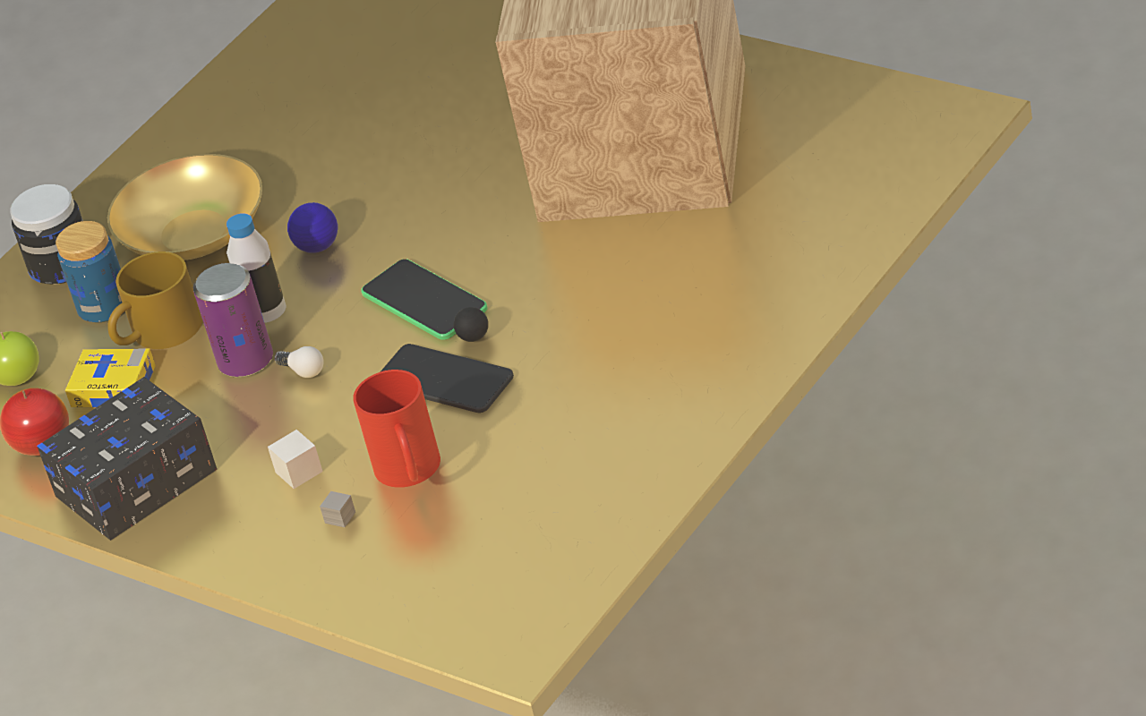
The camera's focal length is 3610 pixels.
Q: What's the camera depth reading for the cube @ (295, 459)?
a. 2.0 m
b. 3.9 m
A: b
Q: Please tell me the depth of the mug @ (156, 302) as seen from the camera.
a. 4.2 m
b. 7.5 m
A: a
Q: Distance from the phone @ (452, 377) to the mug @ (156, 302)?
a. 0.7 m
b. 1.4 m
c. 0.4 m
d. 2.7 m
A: c
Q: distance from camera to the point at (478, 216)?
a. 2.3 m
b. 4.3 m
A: b
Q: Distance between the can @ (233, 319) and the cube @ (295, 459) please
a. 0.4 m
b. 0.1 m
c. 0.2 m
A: c
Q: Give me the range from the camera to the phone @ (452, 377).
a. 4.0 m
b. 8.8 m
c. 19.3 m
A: a
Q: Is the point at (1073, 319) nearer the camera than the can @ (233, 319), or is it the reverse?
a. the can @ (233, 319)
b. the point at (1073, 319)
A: a
